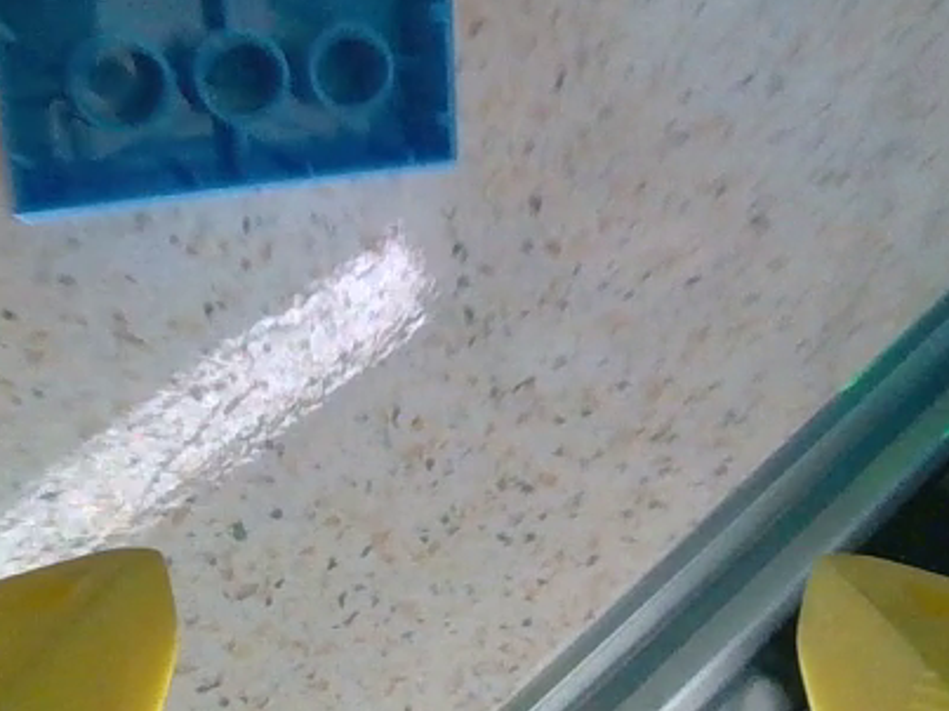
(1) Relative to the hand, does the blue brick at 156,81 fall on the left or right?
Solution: left
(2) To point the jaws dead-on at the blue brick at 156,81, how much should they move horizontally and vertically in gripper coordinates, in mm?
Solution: 45 mm to the left, 39 mm up
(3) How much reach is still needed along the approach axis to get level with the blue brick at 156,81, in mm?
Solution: ~52 mm
